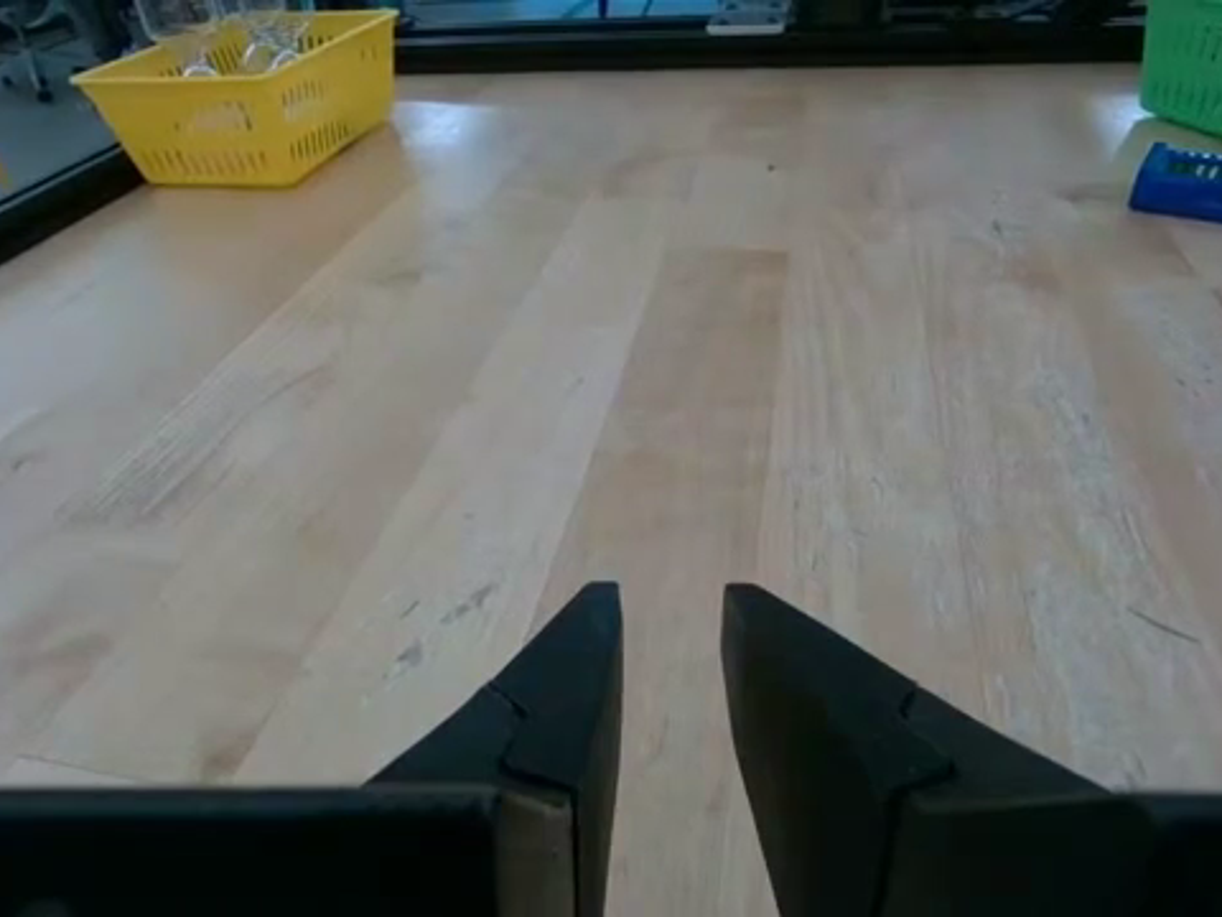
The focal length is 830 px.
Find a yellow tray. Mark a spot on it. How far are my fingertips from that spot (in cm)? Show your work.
Where the fingertips would meet: at (666, 612), depth ~ 11.0 cm
Yellow tray: at (235, 128), depth ~ 40.1 cm
Forward = object depth - fingertip depth = 40.1 - 11.0 = 29.1 cm
Right of the fingertips ~ -18.4 cm
Down from the fingertips ~ -18.5 cm
Total distance = sqrt(forward**2 + right**2 + down**2) = sqrt(29.1**2 + (-18.4)**2 + (-18.5)**2) = 39.1 cm
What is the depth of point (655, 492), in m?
0.215
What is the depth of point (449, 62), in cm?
58.9
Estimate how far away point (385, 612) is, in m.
0.190
